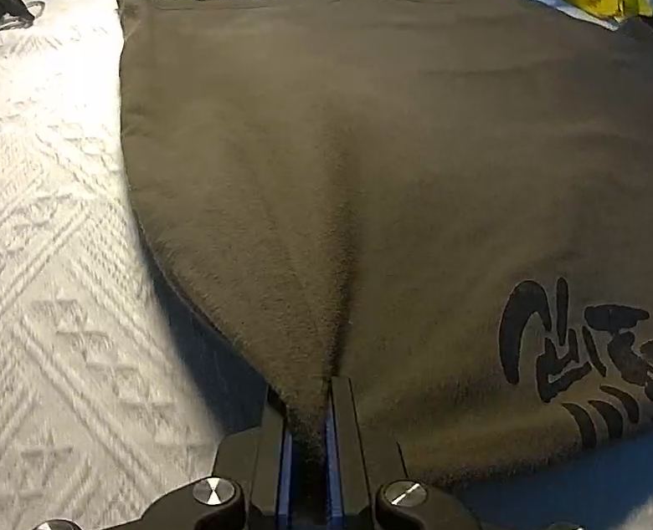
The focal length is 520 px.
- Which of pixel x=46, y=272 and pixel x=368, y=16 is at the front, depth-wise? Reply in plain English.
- Pixel x=46, y=272 is in front.
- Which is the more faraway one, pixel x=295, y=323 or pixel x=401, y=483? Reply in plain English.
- pixel x=295, y=323
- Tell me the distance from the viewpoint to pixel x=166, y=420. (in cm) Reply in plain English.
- 14.6 centimeters.
